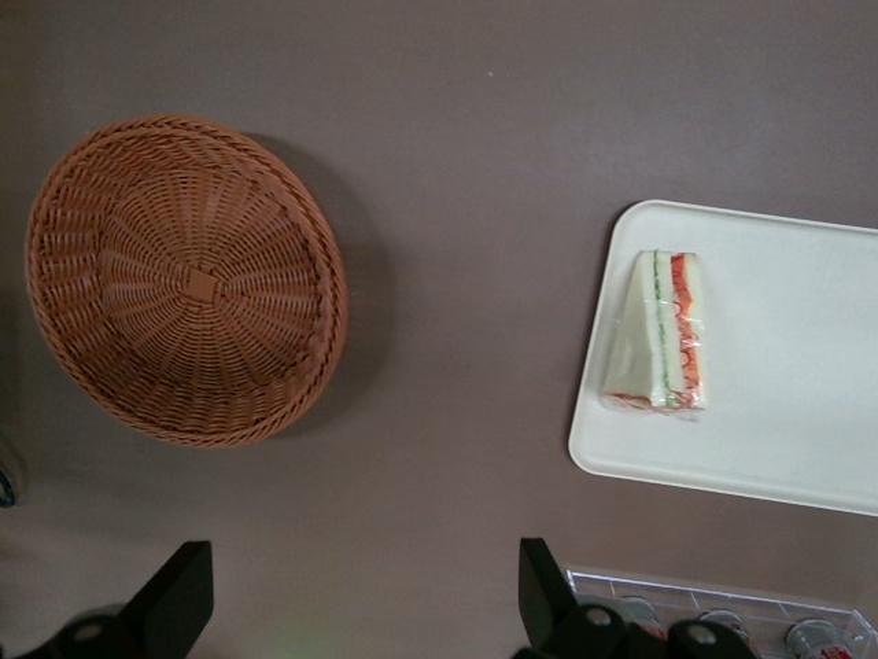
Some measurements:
Which way, right or left, is the correct direction to pan the camera to centre the triangular white-bread sandwich?
=> Right.
If both were moved onto an empty tray, which would take up less of its surface, the basket @ column 187, row 287 or the triangular white-bread sandwich?
=> The triangular white-bread sandwich.
When packing a bag, which of the basket @ column 187, row 287 or the triangular white-bread sandwich is the less bulky item to fit in?
=> The triangular white-bread sandwich.
Scanning this image left to right, as in English, would you reach the basket @ column 187, row 287 before or after the centre?
=> Before.
